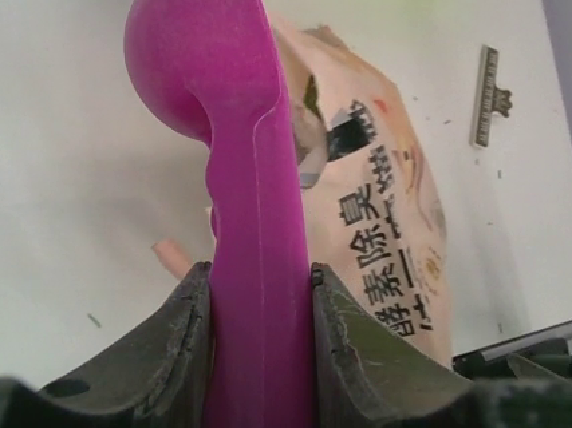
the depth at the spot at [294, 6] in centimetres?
52.5 centimetres

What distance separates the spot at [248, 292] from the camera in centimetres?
12.4 centimetres

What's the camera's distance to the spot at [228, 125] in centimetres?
15.0 centimetres

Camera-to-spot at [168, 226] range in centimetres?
40.3 centimetres

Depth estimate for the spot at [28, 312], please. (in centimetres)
33.6 centimetres

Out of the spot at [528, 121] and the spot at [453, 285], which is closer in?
The spot at [453, 285]

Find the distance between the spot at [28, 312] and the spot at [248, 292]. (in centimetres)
25.9 centimetres

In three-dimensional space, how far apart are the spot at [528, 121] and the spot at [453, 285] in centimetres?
29.5 centimetres

